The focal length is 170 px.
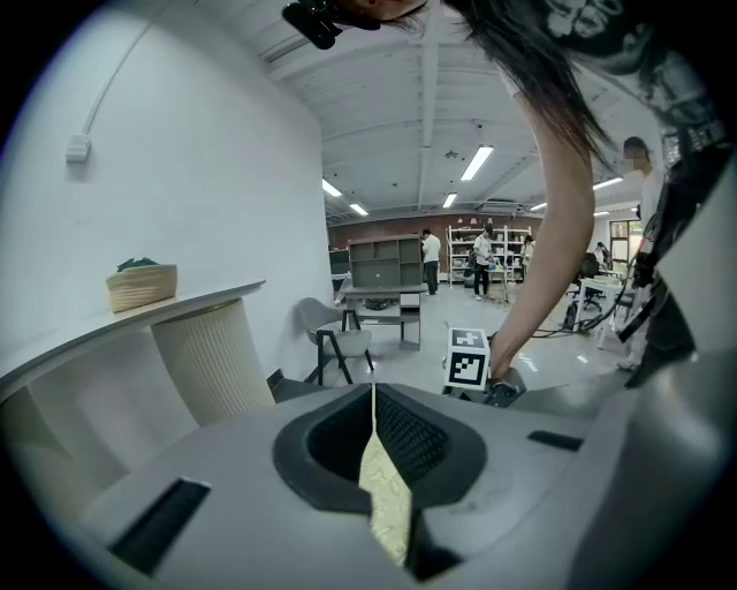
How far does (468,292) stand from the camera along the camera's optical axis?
14.351 feet

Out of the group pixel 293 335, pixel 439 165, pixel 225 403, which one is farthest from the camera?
pixel 439 165

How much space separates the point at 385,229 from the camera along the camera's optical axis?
16.864 feet

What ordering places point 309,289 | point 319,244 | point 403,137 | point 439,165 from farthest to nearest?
point 439,165 > point 403,137 > point 319,244 > point 309,289

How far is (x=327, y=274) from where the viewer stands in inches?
76.80

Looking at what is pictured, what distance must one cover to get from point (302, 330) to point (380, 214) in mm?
4644

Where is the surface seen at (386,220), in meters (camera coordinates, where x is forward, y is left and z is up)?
(5.099, -0.535, 2.277)

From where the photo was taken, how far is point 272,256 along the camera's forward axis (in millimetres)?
1125

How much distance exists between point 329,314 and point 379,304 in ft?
7.17

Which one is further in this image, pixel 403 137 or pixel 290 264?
pixel 403 137

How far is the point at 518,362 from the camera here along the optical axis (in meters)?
1.46

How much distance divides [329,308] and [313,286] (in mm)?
281

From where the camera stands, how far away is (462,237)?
5084 mm

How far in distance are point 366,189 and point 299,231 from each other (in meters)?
3.57

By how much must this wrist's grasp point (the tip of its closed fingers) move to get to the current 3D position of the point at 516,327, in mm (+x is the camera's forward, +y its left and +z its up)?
(111, -223, 1)

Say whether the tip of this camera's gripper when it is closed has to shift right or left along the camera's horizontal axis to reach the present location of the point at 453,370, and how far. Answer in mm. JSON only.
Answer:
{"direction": "right", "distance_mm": 124}

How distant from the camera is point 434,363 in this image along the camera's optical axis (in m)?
1.67

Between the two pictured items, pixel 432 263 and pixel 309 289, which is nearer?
pixel 309 289

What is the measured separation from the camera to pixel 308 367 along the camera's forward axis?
1.47 meters

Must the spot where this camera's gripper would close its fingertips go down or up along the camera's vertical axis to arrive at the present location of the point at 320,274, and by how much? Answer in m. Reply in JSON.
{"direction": "up", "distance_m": 0.260}

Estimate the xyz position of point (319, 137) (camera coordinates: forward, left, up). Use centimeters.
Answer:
(166.2, 60.9, 193.2)

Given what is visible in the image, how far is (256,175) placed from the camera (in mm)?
913

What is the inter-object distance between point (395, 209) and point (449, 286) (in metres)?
2.95

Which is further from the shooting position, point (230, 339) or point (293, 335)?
point (293, 335)

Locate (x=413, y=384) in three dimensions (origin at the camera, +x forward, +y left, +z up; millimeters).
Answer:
(1416, -400, -802)

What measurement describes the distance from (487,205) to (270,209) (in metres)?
6.28

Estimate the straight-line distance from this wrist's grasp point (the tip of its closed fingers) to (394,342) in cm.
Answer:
219.4
